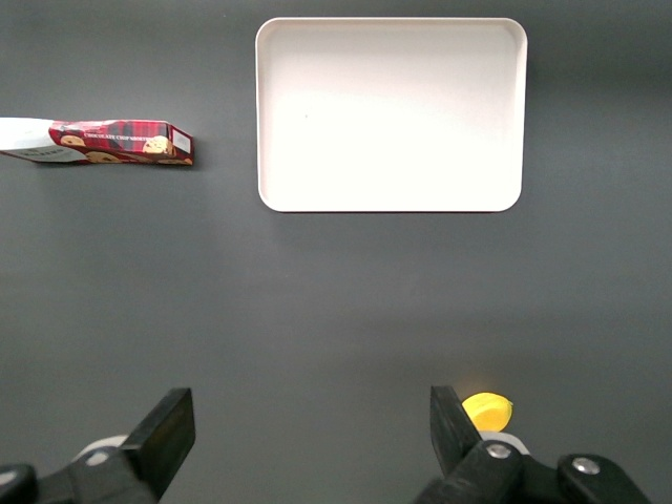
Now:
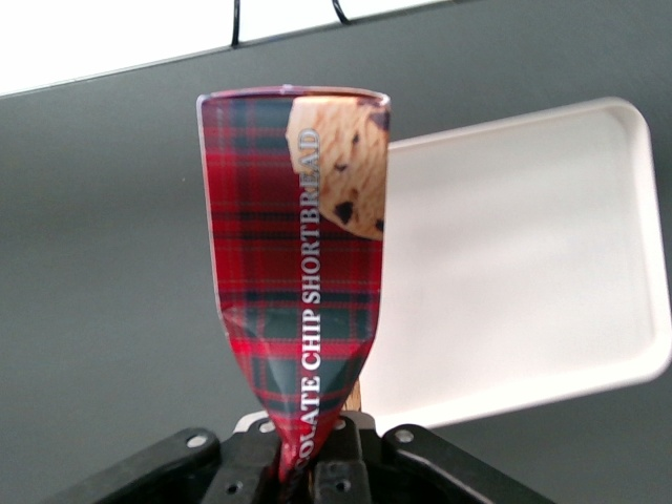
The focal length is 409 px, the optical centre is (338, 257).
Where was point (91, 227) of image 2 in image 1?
[152, 34]
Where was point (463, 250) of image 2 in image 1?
[390, 110]
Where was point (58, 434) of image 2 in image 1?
[95, 168]
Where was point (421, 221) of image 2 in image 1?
[366, 83]
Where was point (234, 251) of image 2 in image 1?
moved
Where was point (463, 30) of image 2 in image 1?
out of view
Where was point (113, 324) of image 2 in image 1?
[149, 103]
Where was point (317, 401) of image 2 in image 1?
moved
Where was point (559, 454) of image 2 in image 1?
[424, 272]
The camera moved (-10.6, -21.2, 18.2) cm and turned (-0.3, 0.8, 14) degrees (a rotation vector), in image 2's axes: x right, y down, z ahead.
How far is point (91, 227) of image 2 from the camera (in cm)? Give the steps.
In image 1: (152, 34)
Lens distortion: small
Without the rotation = (152, 34) rotated by (0.3, -0.8, -14) degrees = (95, 82)
Disparity in y = 82 − 227 = -145 px
Pixels from centre = 82 − 257 = -175 px
Depth = (focal length × move down − pixels from centre × move ahead) ÷ disparity = (409 × (-21.2) − (-175) × 18.2) ÷ (-145) = (-8670.8 − (-3185)) ÷ (-145) = -5485.8 ÷ (-145) = 37.8 cm
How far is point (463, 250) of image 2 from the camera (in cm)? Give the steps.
In image 1: (390, 110)
Lens distortion: small
Without the rotation = (390, 110) rotated by (0.3, -0.8, -14) degrees = (347, 100)
Disparity in y = 100 − 250 = -150 px
Pixels from centre = 100 − 257 = -157 px
Depth = (focal length × move down − pixels from centre × move ahead) ÷ disparity = (409 × (-21.2) − (-157) × 18.2) ÷ (-150) = (-8670.8 − (-2857.4)) ÷ (-150) = -5813.4 ÷ (-150) = 38.8 cm
